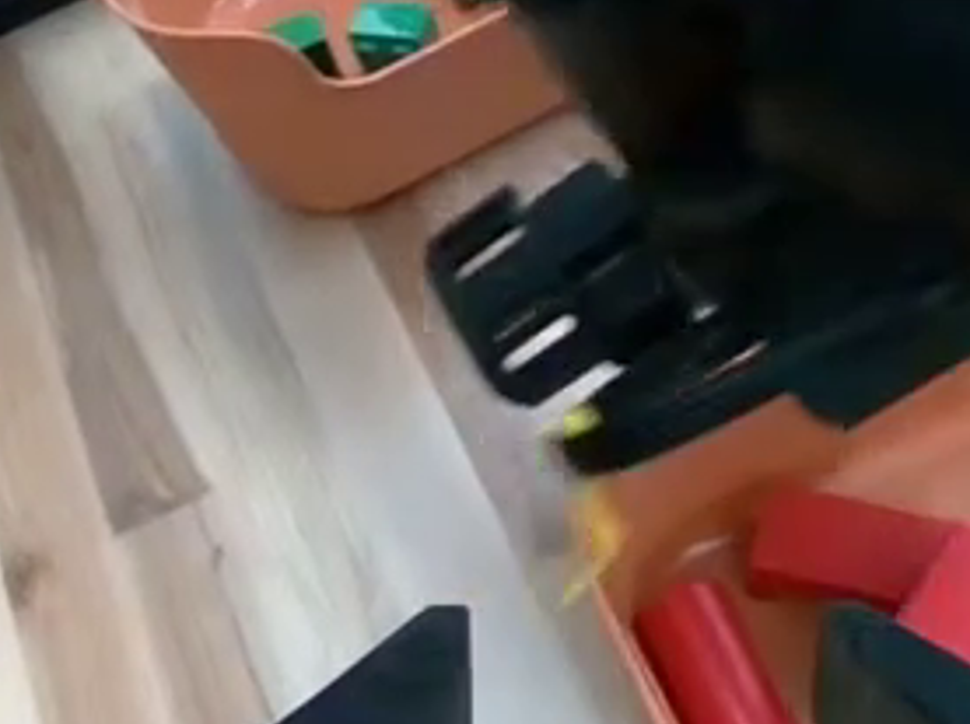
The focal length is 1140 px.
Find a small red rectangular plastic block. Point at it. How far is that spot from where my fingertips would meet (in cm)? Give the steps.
Where the fingertips would meet: at (632, 659), depth ≈ 10.9 cm
Small red rectangular plastic block: at (838, 550), depth ≈ 34.5 cm
Forward = object depth - fingertip depth = 34.5 - 10.9 = 23.6 cm
Right of the fingertips ≈ 8.6 cm
Down from the fingertips ≈ 0.7 cm
Straight-line distance = sqrt(forward^2 + right^2 + down^2) = sqrt(23.6^2 + 8.6^2 + 0.7^2) = 25.1 cm
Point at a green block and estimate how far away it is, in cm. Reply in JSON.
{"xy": [393, 22], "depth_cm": 46.8}
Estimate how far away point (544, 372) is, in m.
0.299
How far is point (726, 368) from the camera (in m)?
0.253
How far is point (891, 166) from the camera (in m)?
0.176
